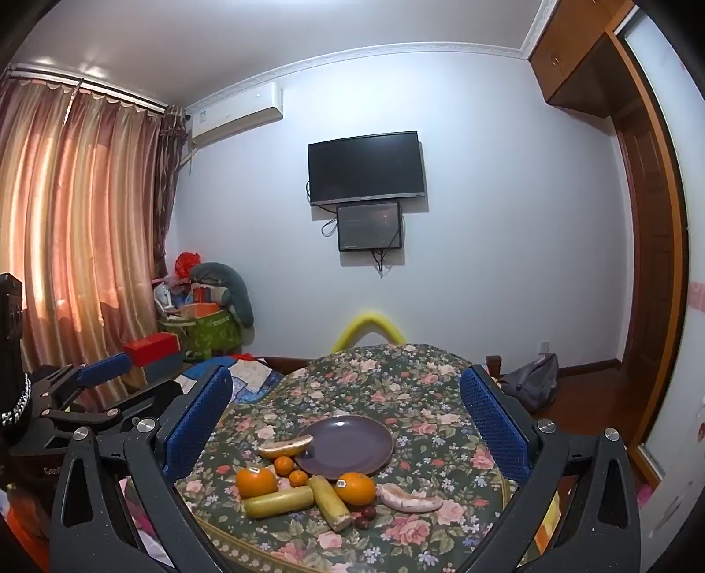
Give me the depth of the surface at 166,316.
Close to 1.660 metres.
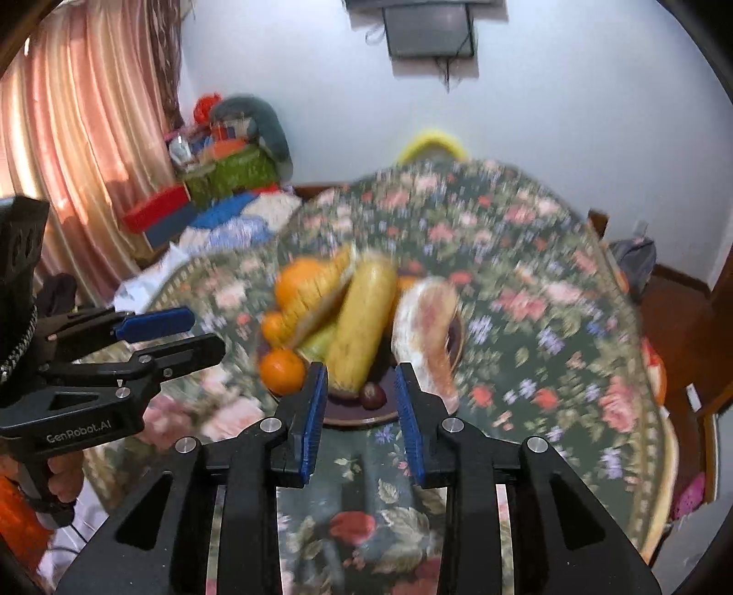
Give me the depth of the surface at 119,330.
Close to 0.130 metres.
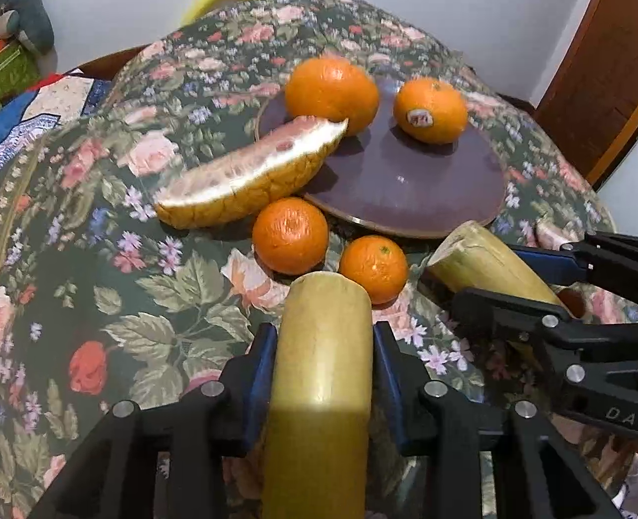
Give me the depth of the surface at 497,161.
Close to 0.213 metres.
